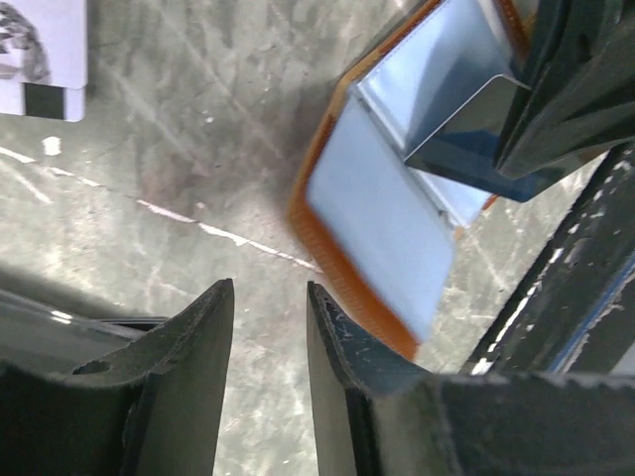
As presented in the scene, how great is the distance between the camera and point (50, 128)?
0.153 metres

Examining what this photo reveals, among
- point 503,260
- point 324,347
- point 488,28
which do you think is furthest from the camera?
point 503,260

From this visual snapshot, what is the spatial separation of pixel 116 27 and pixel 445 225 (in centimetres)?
17.1

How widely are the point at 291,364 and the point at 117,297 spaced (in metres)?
0.098

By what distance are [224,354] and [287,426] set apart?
15.3 centimetres

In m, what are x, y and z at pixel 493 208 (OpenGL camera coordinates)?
(0.094, 0.016, -0.238)

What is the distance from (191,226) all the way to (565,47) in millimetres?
152

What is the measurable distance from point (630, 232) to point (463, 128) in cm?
16.7

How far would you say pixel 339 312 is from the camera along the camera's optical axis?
112mm

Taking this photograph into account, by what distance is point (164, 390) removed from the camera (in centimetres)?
6.2

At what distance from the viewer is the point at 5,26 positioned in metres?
0.126

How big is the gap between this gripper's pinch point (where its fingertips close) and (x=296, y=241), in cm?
6.0

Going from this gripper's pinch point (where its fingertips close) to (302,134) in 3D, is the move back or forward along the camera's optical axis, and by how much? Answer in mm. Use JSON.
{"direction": "forward", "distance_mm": 39}

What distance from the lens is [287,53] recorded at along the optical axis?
0.565 feet

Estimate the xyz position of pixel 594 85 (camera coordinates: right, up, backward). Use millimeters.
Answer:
(95, 53, -154)

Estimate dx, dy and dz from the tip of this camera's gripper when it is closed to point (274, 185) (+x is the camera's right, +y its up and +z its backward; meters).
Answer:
(-0.003, 0.042, -0.043)

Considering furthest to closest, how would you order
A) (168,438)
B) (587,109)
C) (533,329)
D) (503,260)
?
(533,329), (503,260), (587,109), (168,438)

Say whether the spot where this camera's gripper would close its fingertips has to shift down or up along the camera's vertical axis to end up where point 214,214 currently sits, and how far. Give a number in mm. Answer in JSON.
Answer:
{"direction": "up", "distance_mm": 29}

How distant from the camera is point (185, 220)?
184 millimetres

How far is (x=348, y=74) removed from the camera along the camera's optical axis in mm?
184

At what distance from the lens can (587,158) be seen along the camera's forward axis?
0.676 ft

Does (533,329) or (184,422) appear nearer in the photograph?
(184,422)

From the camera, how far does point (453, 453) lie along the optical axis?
1.20 inches

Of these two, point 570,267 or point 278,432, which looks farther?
point 570,267

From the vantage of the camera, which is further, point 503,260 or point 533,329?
point 533,329

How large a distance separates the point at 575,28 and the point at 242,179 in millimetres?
128

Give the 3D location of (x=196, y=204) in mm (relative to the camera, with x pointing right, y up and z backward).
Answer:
(-53, 14, -183)
